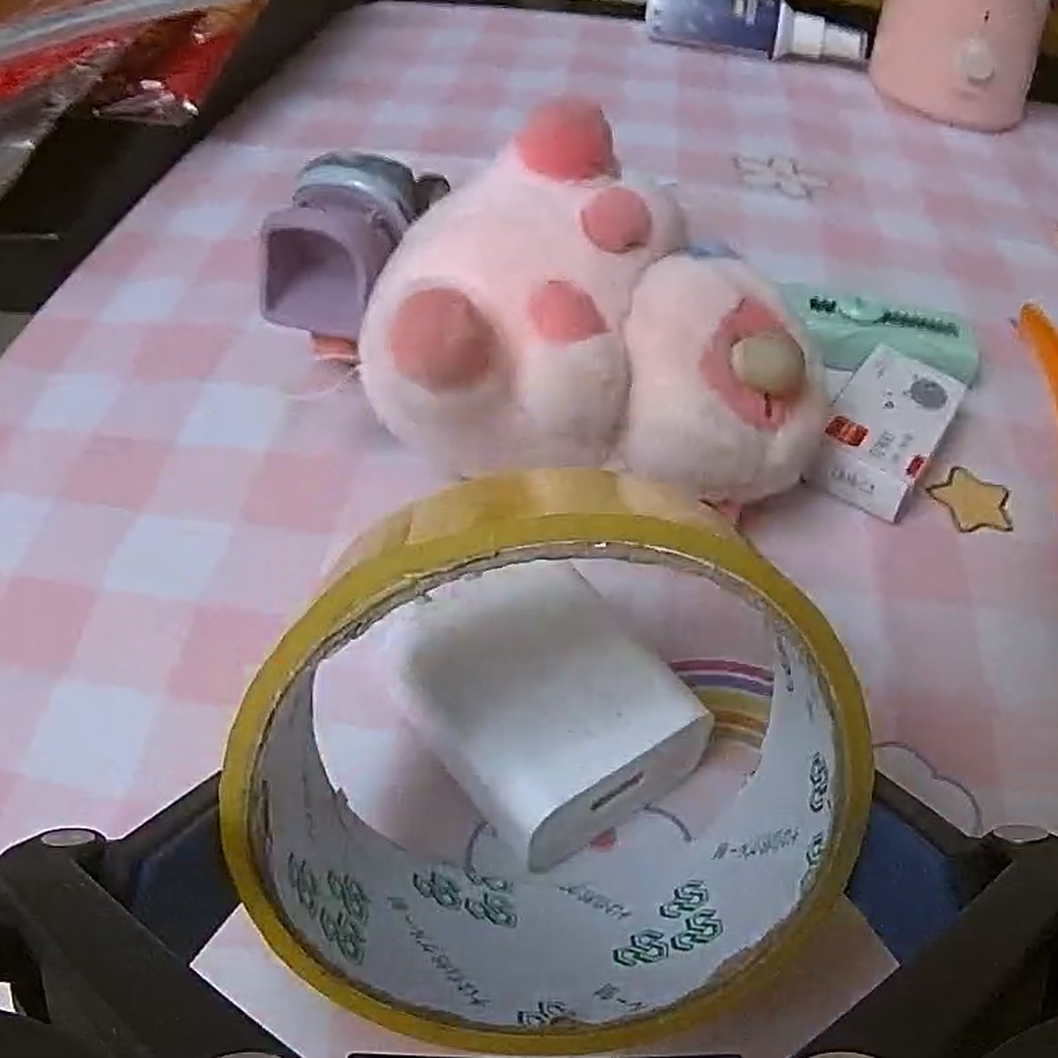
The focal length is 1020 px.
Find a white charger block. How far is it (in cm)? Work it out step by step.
Pixel: (556, 710)
Opposite edges: (448, 770), (629, 626)
Size in pixels = √((629 - 448)² + (770 - 626)²) = 231 px
Physical size ≈ 4.5 cm
Depth = focal length · physical size / size in pixels = 1020 · 4.5 / 231 = 19.9 cm
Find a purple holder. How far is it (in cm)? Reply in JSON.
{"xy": [327, 246], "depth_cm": 25.1}
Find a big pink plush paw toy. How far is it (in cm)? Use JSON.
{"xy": [573, 327], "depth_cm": 21.4}
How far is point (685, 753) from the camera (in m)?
0.20
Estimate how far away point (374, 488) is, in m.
0.26
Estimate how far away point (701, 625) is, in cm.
23.4
